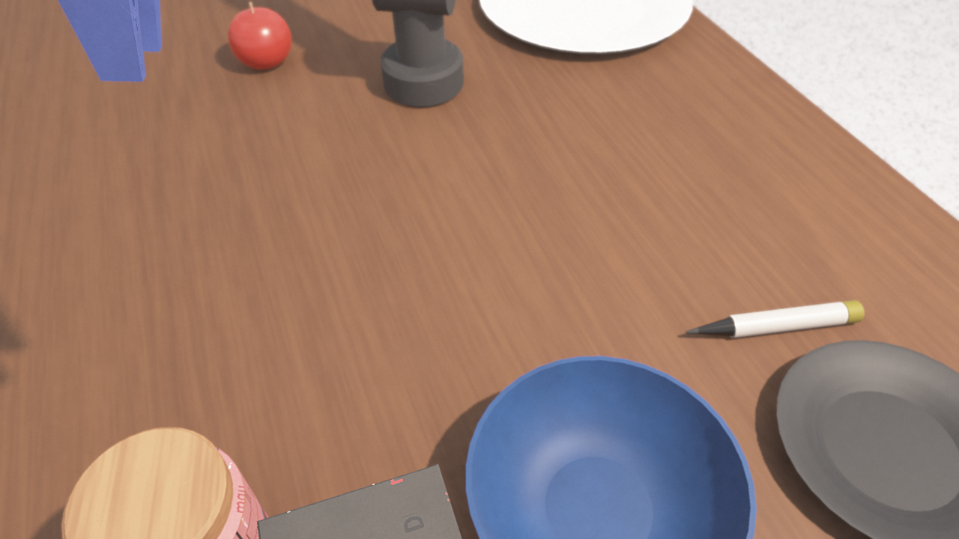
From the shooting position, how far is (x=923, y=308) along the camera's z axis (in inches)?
19.43

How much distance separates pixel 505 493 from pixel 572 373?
0.266 ft

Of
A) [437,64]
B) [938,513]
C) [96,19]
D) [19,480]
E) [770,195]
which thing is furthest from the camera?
[437,64]

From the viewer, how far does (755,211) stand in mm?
561

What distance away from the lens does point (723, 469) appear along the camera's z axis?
0.380 m

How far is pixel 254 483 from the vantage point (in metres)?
0.411

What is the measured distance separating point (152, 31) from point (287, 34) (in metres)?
0.489

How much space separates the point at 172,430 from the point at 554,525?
0.211 metres

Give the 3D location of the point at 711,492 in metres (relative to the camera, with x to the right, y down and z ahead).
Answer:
(0.129, 0.124, 0.382)

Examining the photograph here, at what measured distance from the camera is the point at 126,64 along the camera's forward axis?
0.699 feet

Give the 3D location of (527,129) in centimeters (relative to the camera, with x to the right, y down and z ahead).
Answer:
(4.4, -13.0, 63.6)

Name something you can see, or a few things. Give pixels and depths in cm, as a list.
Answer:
- plate (876,436): 42.3 cm

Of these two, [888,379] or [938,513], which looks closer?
[938,513]

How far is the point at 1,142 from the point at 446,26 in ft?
1.477

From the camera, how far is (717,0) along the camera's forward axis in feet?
8.373

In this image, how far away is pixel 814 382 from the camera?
0.440 meters

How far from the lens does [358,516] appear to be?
0.734 feet

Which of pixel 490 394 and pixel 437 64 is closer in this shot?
pixel 490 394
